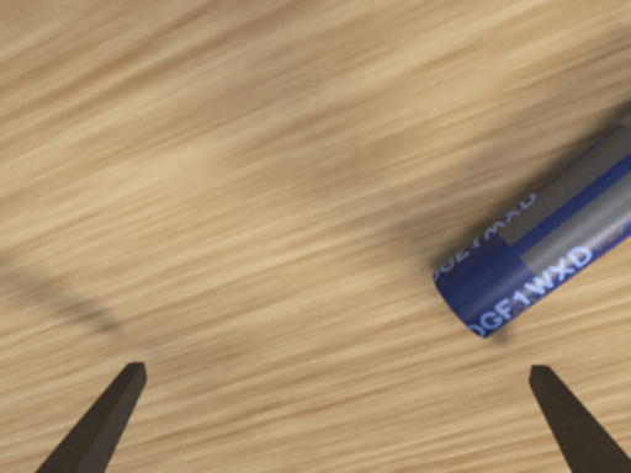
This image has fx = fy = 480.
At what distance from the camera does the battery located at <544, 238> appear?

10.7cm

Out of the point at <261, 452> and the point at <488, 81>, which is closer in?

The point at <488, 81>

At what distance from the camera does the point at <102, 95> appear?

11.8cm

